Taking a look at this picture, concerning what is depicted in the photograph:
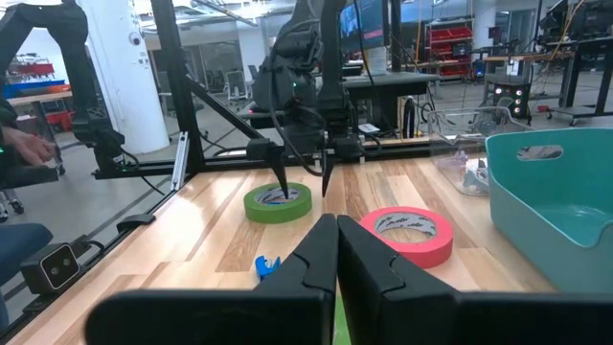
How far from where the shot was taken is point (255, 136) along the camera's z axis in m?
0.743

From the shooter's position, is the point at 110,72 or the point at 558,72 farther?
the point at 558,72

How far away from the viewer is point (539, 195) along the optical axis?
1.475ft

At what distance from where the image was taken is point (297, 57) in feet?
1.621

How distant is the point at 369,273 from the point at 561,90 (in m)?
4.737

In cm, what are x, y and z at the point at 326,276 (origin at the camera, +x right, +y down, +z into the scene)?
(0.4, 2.1, 6.3)

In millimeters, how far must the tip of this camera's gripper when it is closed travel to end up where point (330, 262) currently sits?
39

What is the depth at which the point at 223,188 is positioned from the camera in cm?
67.1

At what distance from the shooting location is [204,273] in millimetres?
397

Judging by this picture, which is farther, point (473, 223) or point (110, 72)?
point (110, 72)

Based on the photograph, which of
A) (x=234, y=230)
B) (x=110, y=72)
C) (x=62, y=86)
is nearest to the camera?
(x=234, y=230)

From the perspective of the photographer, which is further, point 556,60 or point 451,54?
point 451,54

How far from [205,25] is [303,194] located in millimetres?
4735

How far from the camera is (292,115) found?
497 mm

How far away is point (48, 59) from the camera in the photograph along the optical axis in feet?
13.557

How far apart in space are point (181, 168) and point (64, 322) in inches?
16.38

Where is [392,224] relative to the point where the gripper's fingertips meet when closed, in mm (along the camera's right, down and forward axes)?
(110, 54, 334)

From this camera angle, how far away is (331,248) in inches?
3.05

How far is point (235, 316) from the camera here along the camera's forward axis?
0.035 m

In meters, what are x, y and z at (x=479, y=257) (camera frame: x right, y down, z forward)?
(0.209, 0.102, 0.375)

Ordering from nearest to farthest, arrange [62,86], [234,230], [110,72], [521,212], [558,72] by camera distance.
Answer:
[521,212]
[234,230]
[62,86]
[110,72]
[558,72]

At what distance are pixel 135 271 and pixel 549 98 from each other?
4578 mm

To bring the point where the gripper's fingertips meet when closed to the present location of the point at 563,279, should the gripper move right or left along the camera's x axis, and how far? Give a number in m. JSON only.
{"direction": "right", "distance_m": 0.232}

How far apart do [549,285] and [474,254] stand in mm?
78

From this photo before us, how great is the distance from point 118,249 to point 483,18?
528.3 centimetres

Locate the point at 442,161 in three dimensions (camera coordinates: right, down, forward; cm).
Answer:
(28.4, -2.5, 65.5)

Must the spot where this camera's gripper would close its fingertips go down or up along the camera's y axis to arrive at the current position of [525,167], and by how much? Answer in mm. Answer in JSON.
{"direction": "up", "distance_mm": 28}
